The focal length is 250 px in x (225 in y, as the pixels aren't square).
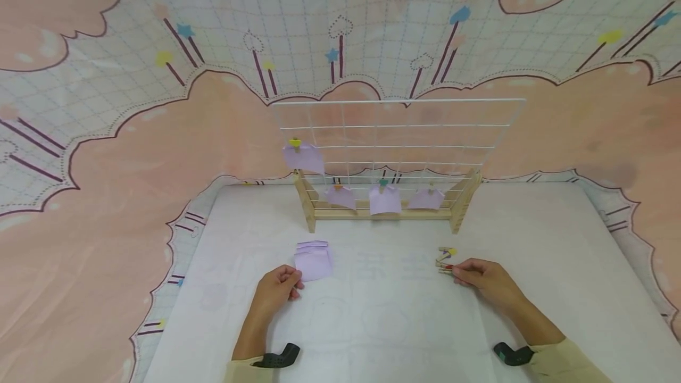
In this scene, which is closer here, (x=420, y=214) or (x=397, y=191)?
(x=397, y=191)

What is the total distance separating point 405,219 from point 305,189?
265 millimetres

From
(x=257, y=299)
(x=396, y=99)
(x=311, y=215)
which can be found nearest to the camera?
(x=396, y=99)

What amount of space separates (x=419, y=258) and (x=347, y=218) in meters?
0.20

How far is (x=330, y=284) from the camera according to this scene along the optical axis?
0.57m

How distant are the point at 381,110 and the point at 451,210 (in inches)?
13.16

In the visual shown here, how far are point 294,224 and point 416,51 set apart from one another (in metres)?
0.49

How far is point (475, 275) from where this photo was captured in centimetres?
52.0

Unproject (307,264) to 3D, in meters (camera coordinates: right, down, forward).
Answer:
(-0.092, 0.185, 0.585)

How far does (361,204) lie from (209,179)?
0.39 metres

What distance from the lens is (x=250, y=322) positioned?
45.9cm

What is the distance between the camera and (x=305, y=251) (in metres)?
0.60

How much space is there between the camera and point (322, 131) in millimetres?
505

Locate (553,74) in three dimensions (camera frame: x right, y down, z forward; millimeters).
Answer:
(309, -195, 382)

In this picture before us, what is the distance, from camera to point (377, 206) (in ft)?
1.87

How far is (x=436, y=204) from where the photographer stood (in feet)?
1.91

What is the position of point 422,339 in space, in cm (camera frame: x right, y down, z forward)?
(14.7, 31.7, 49.3)

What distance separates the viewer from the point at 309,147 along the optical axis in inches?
17.62

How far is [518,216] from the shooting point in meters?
0.63

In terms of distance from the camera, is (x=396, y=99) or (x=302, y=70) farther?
(x=396, y=99)

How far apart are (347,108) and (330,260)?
37.0cm

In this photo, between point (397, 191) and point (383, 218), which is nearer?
point (397, 191)

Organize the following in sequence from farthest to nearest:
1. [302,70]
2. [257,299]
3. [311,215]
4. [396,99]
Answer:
[311,215] → [257,299] → [396,99] → [302,70]
